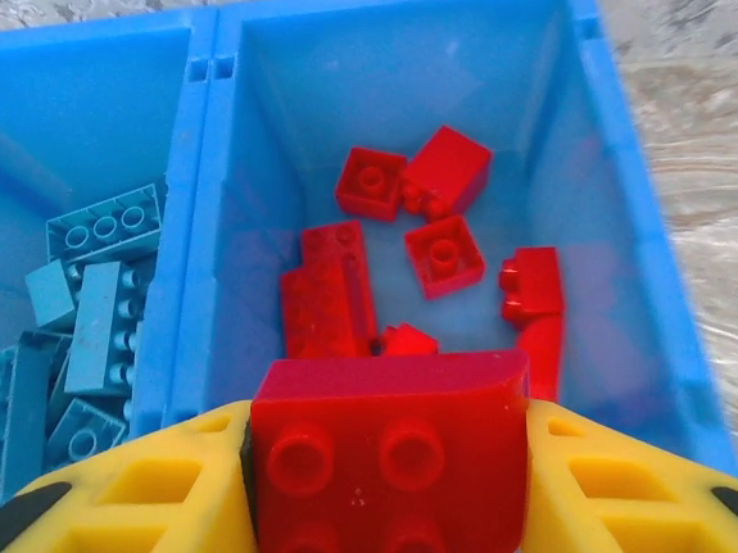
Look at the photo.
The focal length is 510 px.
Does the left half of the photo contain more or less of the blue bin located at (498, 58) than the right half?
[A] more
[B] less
B

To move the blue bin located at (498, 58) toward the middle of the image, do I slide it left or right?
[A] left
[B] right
A

